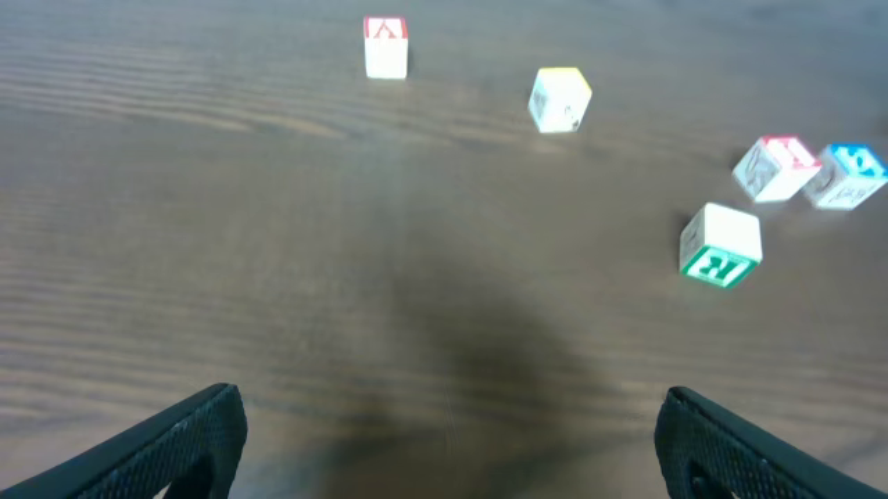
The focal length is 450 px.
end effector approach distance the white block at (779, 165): 20.4 centimeters
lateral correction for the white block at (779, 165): Right
